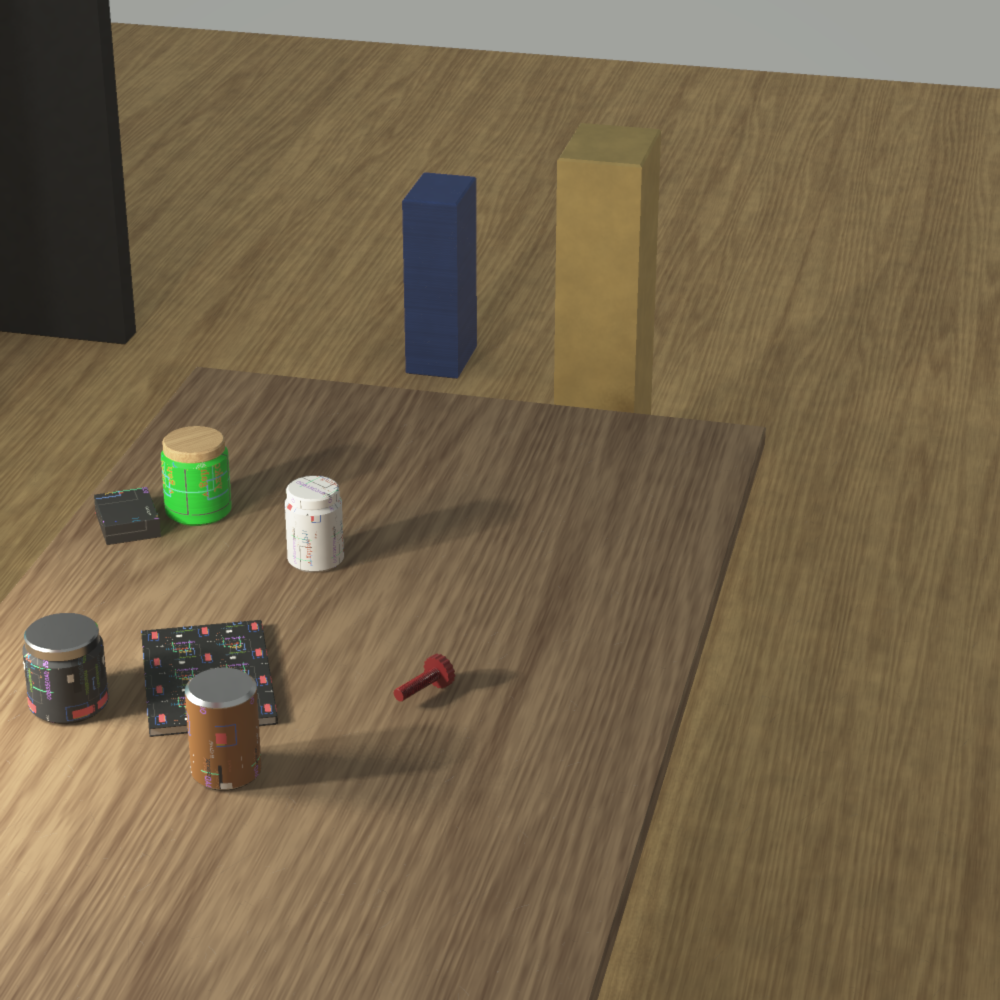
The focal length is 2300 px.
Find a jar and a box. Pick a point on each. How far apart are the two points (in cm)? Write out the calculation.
Jar: pixel (314, 524), depth ≈ 276.6 cm
Box: pixel (127, 516), depth ≈ 287.2 cm
Gap across the image ≈ 24.2 cm
Depth gap = 287.2 − 276.6 = 10.6 cm
Straight-line distance = √(gap across the image² + depth gap²) = √(24.2² + 10.6²) = 26.4 cm
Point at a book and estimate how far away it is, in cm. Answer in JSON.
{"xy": [194, 656], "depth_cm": 261.8}
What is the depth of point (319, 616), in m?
2.716
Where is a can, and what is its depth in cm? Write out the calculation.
Pixel: (223, 728)
Opposite edges: (219, 668), (226, 789)
Size in the image = √((226 − 219)² + (789 − 668)²) = 121 px
Physical size ≈ 12.7 cm
Distance from the camera = focal length × physical size / size in the image = 2300 × 12.7 / 121 = 241.4 cm
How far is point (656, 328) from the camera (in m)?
5.246
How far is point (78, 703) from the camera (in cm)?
250.3
